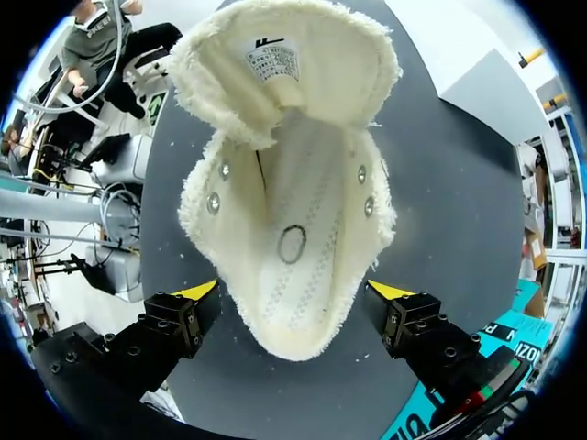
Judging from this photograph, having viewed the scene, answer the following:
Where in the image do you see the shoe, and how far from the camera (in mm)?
(289, 210), 169 mm

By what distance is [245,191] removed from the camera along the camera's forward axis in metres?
0.122

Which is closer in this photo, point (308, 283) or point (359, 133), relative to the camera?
point (359, 133)

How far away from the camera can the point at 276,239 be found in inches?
6.39

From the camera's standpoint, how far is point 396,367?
0.165 m

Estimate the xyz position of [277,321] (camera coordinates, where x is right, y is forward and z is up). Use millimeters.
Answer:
(-15, 153, -92)

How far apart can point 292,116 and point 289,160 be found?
4.9 centimetres

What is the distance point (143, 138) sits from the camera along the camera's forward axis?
0.618 meters

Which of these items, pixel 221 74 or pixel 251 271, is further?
pixel 251 271

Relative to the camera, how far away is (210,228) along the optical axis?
0.083m

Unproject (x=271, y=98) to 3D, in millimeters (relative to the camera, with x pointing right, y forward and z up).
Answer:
(-13, 93, 65)

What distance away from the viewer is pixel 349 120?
88 millimetres

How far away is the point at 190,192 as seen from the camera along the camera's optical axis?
0.232 feet

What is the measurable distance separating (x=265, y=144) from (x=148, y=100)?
1.601 metres

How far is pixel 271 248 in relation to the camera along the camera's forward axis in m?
0.161

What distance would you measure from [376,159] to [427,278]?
0.578 ft

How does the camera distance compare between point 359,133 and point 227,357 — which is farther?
point 227,357

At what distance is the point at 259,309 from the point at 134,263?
34.08 inches
